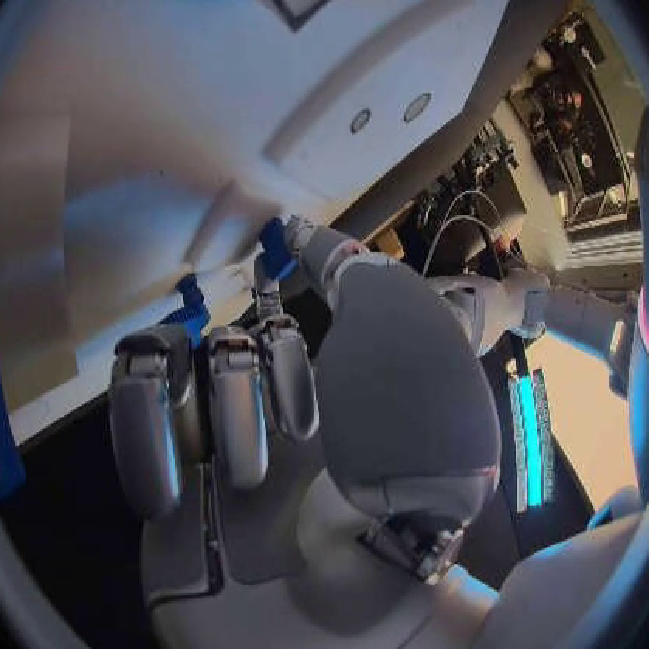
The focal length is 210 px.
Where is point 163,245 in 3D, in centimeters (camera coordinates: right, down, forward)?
(-7.3, -2.8, 7.4)

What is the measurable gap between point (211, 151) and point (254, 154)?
0.067 ft

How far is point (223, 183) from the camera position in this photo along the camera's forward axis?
73 millimetres

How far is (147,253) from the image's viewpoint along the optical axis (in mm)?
69

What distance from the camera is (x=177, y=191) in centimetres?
5.8

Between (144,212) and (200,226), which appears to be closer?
(144,212)

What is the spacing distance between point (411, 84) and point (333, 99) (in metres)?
0.05

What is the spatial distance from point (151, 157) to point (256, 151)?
0.04 m

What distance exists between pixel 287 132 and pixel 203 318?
0.14 meters

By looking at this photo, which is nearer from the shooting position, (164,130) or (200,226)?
(164,130)

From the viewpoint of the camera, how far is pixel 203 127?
46mm

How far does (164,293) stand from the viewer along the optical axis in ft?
0.35

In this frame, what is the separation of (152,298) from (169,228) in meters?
0.05

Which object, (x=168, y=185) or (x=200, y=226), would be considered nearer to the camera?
(x=168, y=185)

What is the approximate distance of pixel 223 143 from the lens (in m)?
0.06

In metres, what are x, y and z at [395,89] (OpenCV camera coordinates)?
(0.035, -0.089, 0.071)

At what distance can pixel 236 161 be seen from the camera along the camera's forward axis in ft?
0.22

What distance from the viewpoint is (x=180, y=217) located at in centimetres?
7.0

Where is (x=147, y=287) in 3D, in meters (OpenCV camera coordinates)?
(-0.095, -0.015, 0.087)

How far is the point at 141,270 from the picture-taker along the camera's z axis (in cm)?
7.4

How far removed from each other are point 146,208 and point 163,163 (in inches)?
0.65
